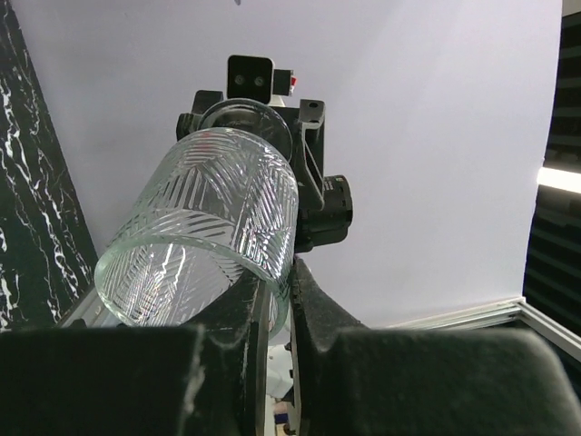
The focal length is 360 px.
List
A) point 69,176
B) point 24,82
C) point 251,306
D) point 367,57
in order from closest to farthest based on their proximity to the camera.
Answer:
point 251,306 < point 24,82 < point 69,176 < point 367,57

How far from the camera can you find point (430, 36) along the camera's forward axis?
0.655 m

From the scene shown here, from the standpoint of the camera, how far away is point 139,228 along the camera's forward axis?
0.120 meters

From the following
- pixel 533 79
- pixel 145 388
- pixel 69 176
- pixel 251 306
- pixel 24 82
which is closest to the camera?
pixel 145 388

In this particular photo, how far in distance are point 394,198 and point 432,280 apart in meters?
0.242

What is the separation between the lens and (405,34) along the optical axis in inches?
25.59

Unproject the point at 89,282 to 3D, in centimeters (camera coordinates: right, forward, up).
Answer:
(-34.0, 61.6, -10.9)

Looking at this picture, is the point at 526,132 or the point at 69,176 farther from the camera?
the point at 526,132

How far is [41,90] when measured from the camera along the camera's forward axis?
1.907ft

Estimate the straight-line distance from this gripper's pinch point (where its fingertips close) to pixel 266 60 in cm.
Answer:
23.7

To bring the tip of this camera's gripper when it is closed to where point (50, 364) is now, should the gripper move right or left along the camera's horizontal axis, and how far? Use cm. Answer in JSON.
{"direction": "left", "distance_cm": 1.9}

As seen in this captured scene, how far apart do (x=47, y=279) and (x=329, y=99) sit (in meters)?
0.554

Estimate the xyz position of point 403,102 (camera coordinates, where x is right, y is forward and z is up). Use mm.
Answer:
(233, 692, 231)

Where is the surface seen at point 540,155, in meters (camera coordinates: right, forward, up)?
(0.557, 0.763, 0.140)

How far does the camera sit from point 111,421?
2.9 cm

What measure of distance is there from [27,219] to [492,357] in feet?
1.891

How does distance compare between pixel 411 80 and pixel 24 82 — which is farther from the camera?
pixel 411 80

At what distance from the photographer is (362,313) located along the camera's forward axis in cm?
86.6

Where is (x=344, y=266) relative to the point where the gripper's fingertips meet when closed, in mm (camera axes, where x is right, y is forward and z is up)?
(139, 664, -87)

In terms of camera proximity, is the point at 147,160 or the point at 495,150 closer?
the point at 147,160

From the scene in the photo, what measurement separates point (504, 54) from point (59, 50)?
2.661 ft

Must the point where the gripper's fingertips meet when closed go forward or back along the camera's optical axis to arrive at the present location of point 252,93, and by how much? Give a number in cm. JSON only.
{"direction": "forward", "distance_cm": 17.8}

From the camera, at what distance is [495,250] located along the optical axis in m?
0.840

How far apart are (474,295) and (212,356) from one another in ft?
3.239

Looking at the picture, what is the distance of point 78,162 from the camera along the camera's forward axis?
64.2cm

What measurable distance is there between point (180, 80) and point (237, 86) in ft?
1.222

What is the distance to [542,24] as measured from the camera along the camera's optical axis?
2.186 feet
